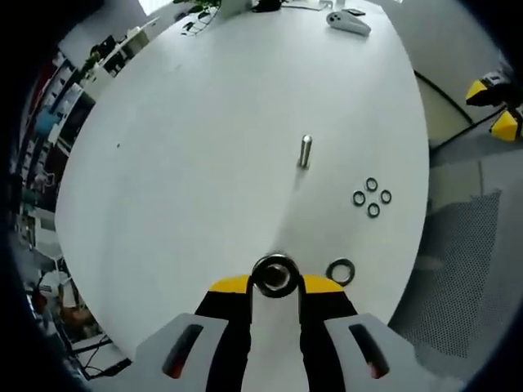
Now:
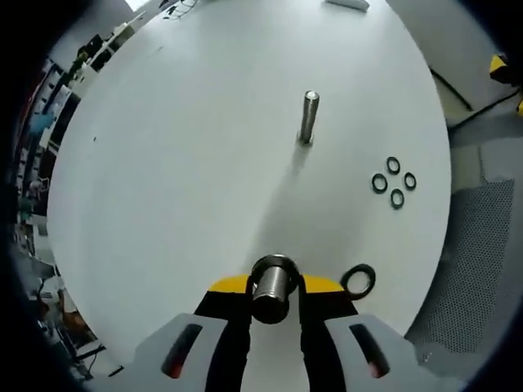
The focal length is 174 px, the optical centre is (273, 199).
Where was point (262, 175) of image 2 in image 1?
[271, 191]
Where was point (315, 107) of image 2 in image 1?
[309, 147]
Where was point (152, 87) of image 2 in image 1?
[176, 107]
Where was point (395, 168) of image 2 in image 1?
[373, 187]
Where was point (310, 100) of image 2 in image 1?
[306, 142]
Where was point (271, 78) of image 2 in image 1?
[279, 112]
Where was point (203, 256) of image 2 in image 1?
[223, 250]
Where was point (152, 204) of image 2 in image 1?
[181, 208]
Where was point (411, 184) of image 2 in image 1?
[387, 199]
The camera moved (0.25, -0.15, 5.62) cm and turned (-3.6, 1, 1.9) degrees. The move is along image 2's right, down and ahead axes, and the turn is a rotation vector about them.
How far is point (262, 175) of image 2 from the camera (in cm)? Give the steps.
In image 1: (271, 191)
Lens distortion: small
Without the rotation = (271, 191) rotated by (3.6, -1, -1.9) degrees = (267, 180)
Parallax in x = 267 − 262 = 5 px, too small to triangulate
Estimated depth ≈ 14.9 cm
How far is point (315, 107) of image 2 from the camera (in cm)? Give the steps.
In image 1: (309, 147)
Lens distortion: too large to triangulate
Estimated depth ≈ 9.9 cm
